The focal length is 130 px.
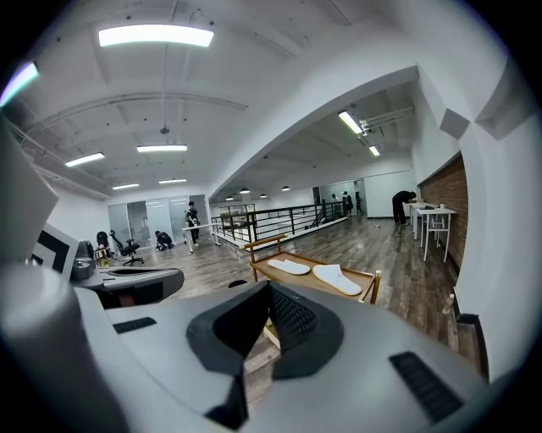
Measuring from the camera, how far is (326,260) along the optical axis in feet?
7.012

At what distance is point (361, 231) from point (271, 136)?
3.801m

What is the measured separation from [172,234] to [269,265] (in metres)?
6.326

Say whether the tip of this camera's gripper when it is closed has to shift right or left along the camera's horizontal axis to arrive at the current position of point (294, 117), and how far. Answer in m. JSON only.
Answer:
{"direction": "right", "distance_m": 0.337}

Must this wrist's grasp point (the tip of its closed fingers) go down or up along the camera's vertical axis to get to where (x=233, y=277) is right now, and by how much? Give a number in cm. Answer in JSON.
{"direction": "down", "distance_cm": 88.3}

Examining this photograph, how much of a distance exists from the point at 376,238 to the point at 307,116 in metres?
3.143

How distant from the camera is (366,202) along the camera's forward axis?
4.916 metres

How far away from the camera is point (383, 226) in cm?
364.0

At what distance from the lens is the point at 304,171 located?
5.682 m

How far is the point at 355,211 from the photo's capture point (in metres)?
5.158

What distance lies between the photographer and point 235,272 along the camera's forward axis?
2.119 meters

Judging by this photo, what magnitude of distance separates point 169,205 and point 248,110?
5.363 meters

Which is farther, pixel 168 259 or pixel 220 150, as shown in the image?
pixel 220 150

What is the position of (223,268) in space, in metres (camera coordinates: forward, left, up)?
(2.326, 0.915, -0.946)

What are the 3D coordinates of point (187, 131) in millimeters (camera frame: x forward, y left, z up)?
(2859, 2365, 2543)

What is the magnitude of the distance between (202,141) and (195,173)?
247.8 centimetres

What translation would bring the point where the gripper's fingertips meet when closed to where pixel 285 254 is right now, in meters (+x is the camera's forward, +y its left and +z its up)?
(0.824, -0.123, -0.208)

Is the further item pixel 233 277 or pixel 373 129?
pixel 373 129

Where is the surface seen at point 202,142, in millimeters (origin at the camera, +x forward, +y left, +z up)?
(3568, 2224, 2568)

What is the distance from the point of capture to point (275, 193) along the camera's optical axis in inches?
233.10

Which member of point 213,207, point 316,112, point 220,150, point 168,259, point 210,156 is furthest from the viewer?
point 213,207

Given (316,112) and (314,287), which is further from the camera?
(316,112)

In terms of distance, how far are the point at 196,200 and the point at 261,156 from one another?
454.1cm

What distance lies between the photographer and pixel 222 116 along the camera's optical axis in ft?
8.452

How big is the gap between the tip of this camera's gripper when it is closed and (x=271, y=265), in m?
0.691

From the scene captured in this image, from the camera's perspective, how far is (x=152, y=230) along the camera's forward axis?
4.714 metres

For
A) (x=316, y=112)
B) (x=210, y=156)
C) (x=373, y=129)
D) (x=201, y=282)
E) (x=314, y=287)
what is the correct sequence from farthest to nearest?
(x=210, y=156) → (x=373, y=129) → (x=201, y=282) → (x=316, y=112) → (x=314, y=287)
